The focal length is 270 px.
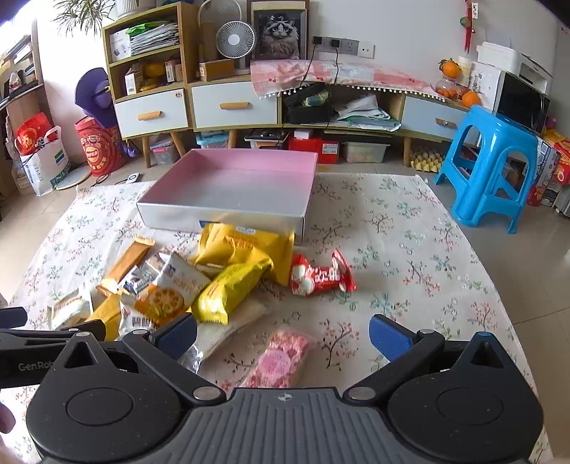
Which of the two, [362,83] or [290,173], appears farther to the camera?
[362,83]

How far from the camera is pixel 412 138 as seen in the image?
3.773 feet

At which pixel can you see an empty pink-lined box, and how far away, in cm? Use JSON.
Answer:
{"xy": [232, 182], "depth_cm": 44.5}

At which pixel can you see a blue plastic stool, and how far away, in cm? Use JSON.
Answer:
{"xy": [492, 164], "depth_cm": 70.5}

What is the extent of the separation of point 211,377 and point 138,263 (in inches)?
7.50

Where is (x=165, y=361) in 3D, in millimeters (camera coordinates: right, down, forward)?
(-36, 32, 68)

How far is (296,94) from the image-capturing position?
91.6 centimetres

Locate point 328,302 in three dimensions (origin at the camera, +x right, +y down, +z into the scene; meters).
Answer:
(0.045, 0.054, 0.278)

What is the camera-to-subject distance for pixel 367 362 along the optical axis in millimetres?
229

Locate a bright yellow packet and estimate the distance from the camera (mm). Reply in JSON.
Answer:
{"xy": [232, 286], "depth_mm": 234}

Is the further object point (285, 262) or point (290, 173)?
point (290, 173)

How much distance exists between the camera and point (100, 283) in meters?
0.285

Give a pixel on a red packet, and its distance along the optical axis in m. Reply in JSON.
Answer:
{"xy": [321, 275], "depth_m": 0.270}

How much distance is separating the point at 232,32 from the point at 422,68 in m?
0.935

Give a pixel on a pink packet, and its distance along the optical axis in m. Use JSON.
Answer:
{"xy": [280, 357], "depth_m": 0.209}

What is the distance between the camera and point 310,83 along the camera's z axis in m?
0.890

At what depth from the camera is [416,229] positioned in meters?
0.367

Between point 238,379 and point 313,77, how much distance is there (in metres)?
1.049

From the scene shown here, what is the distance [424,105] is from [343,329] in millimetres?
1107

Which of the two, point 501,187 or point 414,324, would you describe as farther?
point 501,187

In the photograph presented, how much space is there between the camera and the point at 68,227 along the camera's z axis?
14.77 inches

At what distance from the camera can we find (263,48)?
0.958 meters
